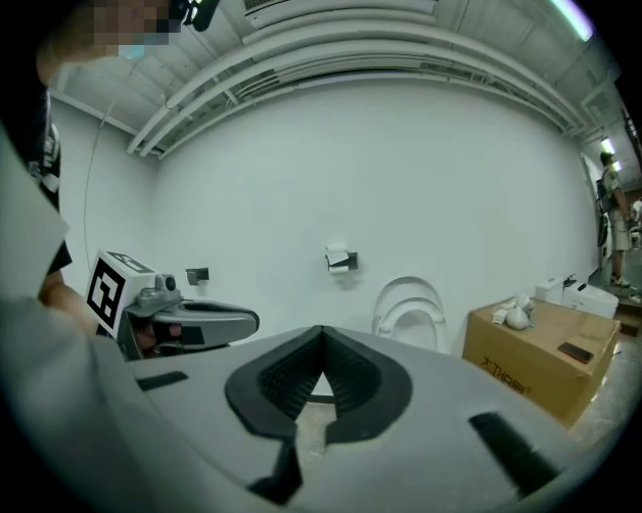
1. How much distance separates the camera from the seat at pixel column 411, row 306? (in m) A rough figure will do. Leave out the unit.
0.58
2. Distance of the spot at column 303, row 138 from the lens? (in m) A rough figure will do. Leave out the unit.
0.91
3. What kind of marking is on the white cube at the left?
A black-and-white square marker pattern
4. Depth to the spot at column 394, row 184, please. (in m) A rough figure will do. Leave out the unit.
0.82
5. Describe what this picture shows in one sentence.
A fisheye view from a gripper shows a white wall with a toilet paper holder, a white toilet seat, a cardboard box with items on top, another gripper with a marker cube on the left, and people at the edges of the room.
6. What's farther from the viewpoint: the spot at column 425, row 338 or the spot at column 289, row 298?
spot at column 289, row 298
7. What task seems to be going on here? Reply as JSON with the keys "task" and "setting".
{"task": "using hand-held grippers in a mock bathroom setup, possibly to practise a bathroom chore", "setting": "indoor room with a white wall, a toilet seat and a toilet paper holder"}
